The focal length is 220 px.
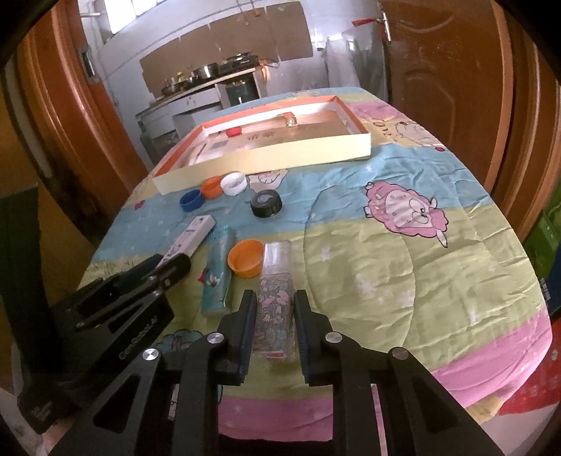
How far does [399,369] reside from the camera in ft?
0.172

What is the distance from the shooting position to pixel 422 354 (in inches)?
3.66

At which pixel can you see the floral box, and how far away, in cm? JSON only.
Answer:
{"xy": [274, 302], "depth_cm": 11.1}

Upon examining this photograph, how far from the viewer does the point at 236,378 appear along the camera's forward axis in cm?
6.1

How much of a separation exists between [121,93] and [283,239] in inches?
117.59

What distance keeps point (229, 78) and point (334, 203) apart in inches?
70.84

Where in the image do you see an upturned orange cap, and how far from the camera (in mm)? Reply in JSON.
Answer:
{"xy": [246, 259], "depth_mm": 162}

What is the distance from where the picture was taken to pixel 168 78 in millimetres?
1618

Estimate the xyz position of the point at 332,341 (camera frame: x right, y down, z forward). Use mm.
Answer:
(20, 37, 71)

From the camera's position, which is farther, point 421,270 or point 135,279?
point 135,279

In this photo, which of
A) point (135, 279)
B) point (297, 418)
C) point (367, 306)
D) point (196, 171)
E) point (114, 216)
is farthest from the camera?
point (114, 216)

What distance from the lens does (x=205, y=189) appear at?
251mm

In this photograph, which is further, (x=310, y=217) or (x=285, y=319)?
(x=310, y=217)

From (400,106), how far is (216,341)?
3.938ft

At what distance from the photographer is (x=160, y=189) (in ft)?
0.929

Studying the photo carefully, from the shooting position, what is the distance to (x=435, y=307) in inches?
4.24

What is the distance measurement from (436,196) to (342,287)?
0.460 ft

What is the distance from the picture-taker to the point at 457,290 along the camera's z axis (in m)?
0.108

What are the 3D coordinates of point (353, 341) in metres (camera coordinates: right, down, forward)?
(0.028, 0.037, 0.070)
